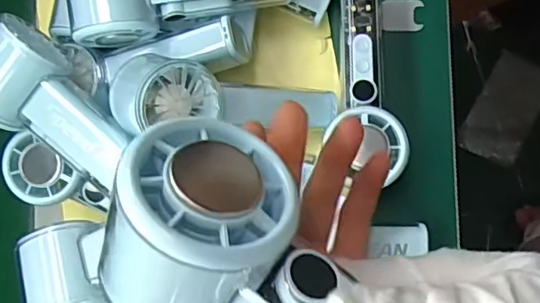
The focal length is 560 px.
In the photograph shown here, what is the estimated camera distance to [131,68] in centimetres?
37.5

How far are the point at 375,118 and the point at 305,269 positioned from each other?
0.23 m

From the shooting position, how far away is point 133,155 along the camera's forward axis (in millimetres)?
170

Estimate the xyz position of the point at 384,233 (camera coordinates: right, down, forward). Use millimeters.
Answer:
(83, 59, 408)

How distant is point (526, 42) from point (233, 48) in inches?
35.15

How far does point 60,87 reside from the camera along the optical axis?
1.224ft

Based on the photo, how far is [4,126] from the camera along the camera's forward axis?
0.37 meters

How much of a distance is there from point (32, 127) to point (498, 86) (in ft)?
3.12

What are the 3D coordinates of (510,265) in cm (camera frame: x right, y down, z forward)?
(7.3, 3.5, 17.0)

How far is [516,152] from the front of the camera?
1080mm

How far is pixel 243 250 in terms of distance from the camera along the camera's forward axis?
166 millimetres

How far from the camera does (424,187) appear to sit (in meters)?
0.42

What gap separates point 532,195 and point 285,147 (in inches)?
40.32

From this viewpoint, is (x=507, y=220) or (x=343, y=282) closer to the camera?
(x=343, y=282)

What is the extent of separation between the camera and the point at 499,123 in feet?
3.54

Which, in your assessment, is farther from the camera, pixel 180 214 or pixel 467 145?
pixel 467 145

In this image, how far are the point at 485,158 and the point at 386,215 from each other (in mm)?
743

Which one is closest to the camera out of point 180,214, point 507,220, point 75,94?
point 180,214

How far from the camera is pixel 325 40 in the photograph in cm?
44.5

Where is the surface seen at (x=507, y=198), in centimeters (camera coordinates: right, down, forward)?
(45.2, 9.0, 107.2)

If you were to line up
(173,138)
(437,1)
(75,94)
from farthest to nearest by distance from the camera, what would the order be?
(437,1) → (75,94) → (173,138)

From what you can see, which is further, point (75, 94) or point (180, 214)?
point (75, 94)

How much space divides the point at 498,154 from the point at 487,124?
0.06 meters
